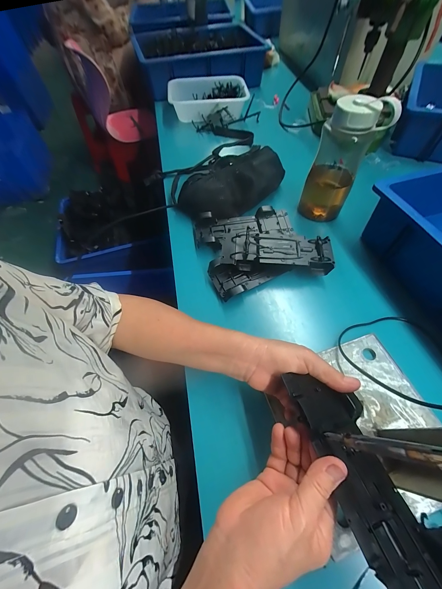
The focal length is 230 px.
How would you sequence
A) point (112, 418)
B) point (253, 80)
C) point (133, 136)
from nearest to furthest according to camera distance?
point (112, 418) < point (253, 80) < point (133, 136)

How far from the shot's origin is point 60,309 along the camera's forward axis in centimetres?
24.2

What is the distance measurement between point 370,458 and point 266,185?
19.28 inches

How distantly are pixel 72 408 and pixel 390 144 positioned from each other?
0.914 m

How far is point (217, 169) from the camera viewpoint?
51.3cm

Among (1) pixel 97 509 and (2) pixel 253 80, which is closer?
(1) pixel 97 509

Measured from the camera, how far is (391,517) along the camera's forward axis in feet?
0.665

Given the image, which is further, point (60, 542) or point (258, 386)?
point (258, 386)

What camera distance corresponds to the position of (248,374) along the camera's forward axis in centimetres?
28.4

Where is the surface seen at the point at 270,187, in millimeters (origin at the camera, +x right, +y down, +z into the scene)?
(112, -240, 524)

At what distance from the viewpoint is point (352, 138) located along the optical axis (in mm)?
385

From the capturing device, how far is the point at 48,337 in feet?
0.710

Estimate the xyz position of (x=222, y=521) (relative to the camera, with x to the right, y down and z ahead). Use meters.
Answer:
(0.001, 0.196, 0.202)

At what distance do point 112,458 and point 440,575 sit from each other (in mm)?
275

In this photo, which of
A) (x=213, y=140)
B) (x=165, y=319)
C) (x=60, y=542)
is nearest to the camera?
(x=60, y=542)

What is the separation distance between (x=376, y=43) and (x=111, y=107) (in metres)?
1.505

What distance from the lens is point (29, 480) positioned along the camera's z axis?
0.147m

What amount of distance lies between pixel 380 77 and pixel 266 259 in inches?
22.14

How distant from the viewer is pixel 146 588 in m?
0.198

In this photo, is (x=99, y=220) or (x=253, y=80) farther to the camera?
(x=99, y=220)

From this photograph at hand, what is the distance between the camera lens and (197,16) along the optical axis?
946mm

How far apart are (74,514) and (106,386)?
107 mm

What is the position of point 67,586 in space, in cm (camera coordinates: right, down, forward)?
(-9.3, 17.7, 14.2)
